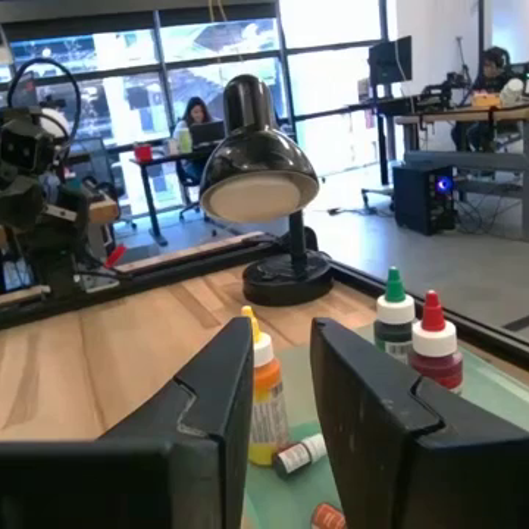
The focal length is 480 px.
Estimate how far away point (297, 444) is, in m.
0.340
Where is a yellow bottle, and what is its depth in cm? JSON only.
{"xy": [268, 418], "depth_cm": 34.0}
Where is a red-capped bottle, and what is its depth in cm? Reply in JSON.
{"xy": [434, 354], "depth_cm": 30.6}
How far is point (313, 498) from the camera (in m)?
0.316
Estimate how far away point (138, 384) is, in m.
0.488
